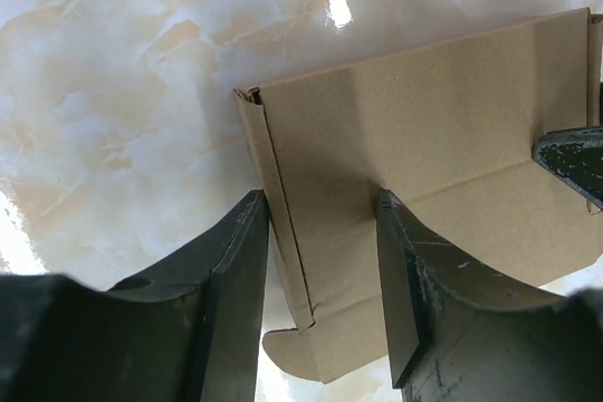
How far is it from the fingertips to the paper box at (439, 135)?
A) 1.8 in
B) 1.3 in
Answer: A
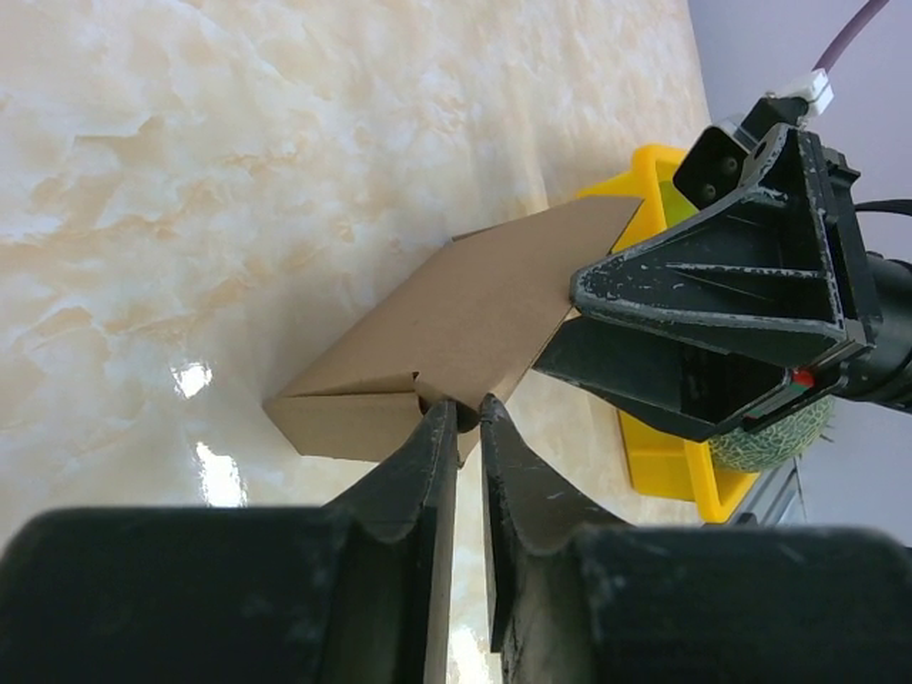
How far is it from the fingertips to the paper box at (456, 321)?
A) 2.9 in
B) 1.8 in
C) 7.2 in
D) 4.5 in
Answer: B
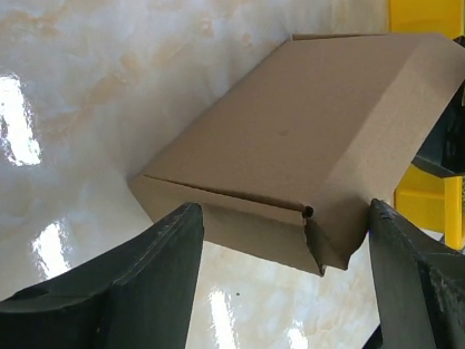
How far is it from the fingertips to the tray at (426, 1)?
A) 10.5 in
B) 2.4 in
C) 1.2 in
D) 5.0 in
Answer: A
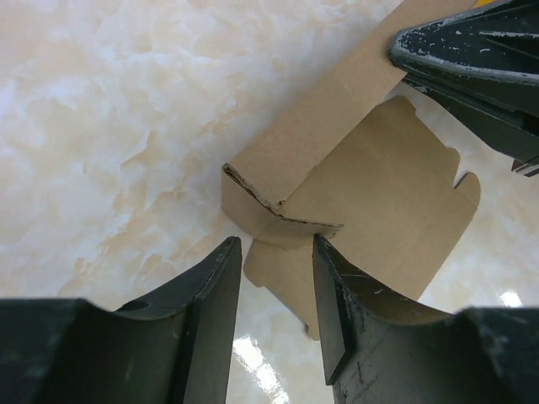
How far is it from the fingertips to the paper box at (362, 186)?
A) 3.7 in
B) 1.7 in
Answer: A
